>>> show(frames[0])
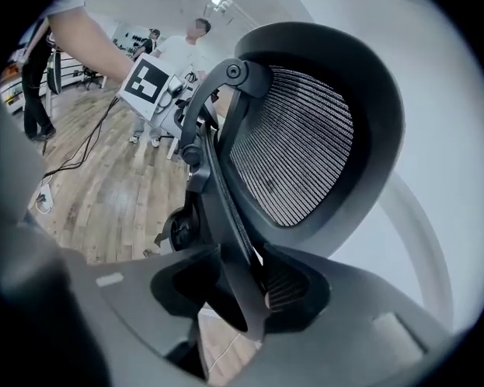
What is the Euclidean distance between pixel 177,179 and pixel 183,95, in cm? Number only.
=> 139.3
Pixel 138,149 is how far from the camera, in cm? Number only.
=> 118.8
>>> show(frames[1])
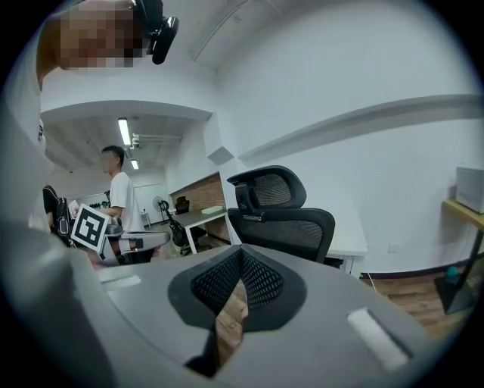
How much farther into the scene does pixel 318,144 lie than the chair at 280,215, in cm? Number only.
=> 49.4
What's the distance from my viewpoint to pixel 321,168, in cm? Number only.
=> 88.2
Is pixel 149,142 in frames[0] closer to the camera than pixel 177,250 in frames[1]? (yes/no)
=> yes
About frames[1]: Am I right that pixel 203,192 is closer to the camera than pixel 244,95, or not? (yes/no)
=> no
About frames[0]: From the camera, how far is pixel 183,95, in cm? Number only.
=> 16.4
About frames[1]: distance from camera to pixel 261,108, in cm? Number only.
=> 104.0
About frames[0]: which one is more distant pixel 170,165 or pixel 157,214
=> pixel 170,165
